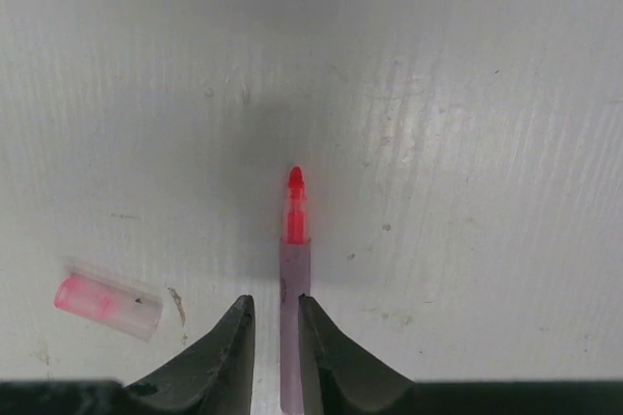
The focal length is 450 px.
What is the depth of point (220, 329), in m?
0.11
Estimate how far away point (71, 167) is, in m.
0.16
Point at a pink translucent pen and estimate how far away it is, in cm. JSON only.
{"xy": [297, 241], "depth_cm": 15.9}
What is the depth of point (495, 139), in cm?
14.6
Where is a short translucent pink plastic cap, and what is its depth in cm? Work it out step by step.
Pixel: (113, 305)
Edge pixels: (61, 285), (158, 320)
Size in pixels = sqrt((158 - 61)^2 + (320 - 285)^2) = 103 px
Actual size: about 3.9 cm
Distance from the camera = focal length * actual size / size in pixels = 450 * 3.9 / 103 = 17.0 cm
